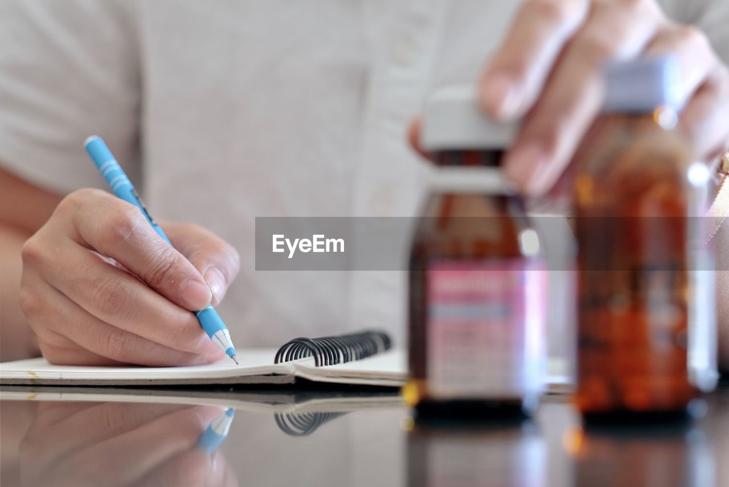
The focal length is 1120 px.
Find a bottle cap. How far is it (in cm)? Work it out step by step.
Location: (461, 122)
Edges: (423, 111), (514, 138)
Apparent size = √((514 − 423)² + (138 − 111)²) = 95 px
Actual size ≈ 2.9 cm
Depth = focal length × actual size / apparent size = 1120 × 2.9 / 95 = 34.2 cm
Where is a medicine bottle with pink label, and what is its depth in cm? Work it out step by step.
Location: (473, 273)
Edges: (461, 86), (479, 416)
Apparent size = √((479 − 461)² + (416 − 86)²) = 330 px
Actual size ≈ 10.3 cm
Depth = focal length × actual size / apparent size = 1120 × 10.3 / 330 = 35.0 cm
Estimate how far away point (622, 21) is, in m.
0.390
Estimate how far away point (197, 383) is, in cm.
48.3
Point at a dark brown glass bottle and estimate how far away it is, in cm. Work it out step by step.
Location: (642, 255)
Edges: (635, 62), (647, 413)
Apparent size = √((647 − 635)² + (413 − 62)²) = 351 px
Actual size ≈ 10.6 cm
Depth = focal length × actual size / apparent size = 1120 × 10.6 / 351 = 33.8 cm
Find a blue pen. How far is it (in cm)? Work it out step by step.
Location: (134, 199)
Edges: (90, 138), (237, 361)
Apparent size = √((237 − 90)² + (361 − 138)²) = 267 px
Actual size ≈ 13.7 cm
Depth = focal length × actual size / apparent size = 1120 × 13.7 / 267 = 57.5 cm
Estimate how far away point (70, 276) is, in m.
0.528
